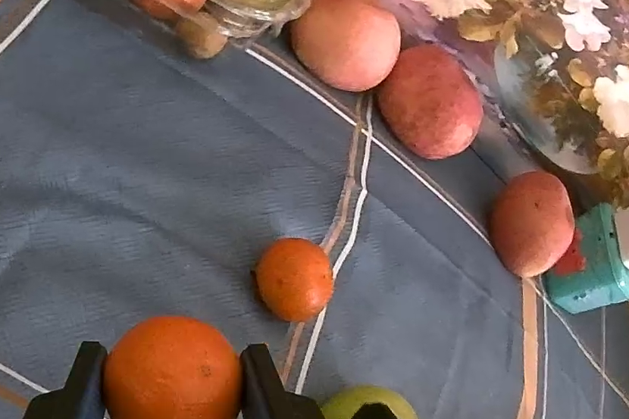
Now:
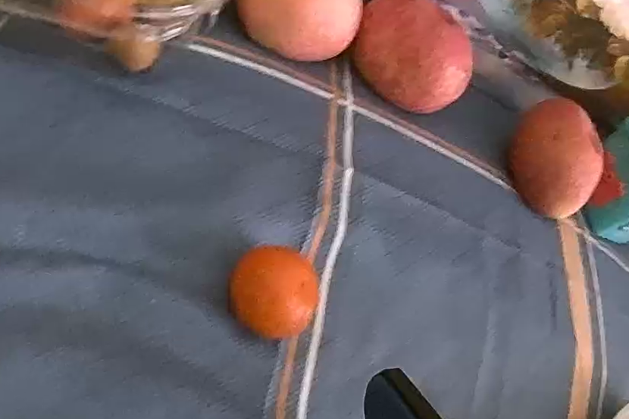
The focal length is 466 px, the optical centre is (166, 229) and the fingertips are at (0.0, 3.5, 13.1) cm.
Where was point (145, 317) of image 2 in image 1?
[178, 280]
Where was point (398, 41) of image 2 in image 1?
[423, 90]
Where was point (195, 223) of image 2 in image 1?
[231, 206]
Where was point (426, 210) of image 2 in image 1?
[418, 241]
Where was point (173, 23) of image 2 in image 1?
[248, 24]
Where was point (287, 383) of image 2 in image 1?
[289, 364]
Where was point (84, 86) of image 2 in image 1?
[147, 59]
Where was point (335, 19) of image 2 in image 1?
[375, 58]
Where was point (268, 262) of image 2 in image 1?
[297, 252]
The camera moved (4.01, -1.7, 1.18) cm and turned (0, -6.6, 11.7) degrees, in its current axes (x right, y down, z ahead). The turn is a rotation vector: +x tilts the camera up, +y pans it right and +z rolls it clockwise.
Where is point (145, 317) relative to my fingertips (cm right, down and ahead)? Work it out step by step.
In image 1: (178, 280)
Lens distortion: small
Corrected for the turn = (178, 280) rotated by (0, 6.6, -11.7) degrees = (242, 272)
Shift in x = 242 - 145 = 97 px
Pixels from centre = 242 - 166 = 76 px
Depth = (focal length * move right - pixels from centre * move ahead) / shift = (466 * 4.01 - 76 * 1.18) / 97 = (1868.66 - 89.68) / 97 = 1778.98 / 97 = 18.3 cm
Right of the camera = (x - centre x) * depth / focal length = (145 - 166) * 18.3 / 466 = -0.8 cm
Down from the camera = (y - centre y) * depth / focal length = (317 - 229) * 18.3 / 466 = 3.5 cm
Offset = (right, down, depth) - fingertips = (-0.8, 3.5, 18.3) - (0.0, 3.5, 13.1) = (-0.8, 0.0, 5.2) cm
If I closed now, would that point be between the fingertips? no
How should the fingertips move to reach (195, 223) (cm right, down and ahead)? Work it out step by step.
In image 1: (231, 206)
Lens distortion: small
Corrected for the turn = (231, 206) rotated by (0, 6.6, -11.7) degrees = (280, 187)
Shift in x = 280 - 195 = 85 px
Pixels from centre = 280 - 166 = 114 px
Depth = (focal length * move right - pixels from centre * move ahead) / shift = (466 * 4.01 - 114 * 1.18) / 85 = (1868.66 - 134.52) / 85 = 1734.14 / 85 = 20.4 cm
Right of the camera = (x - centre x) * depth / focal length = (195 - 166) * 20.4 / 466 = 1.3 cm
Down from the camera = (y - centre y) * depth / focal length = (223 - 229) * 20.4 / 466 = -0.3 cm
Offset = (right, down, depth) - fingertips = (1.3, -0.3, 20.4) - (0.0, 3.5, 13.1) = (1.3, -3.8, 7.3) cm
If I closed now, would that point be between the fingertips? no
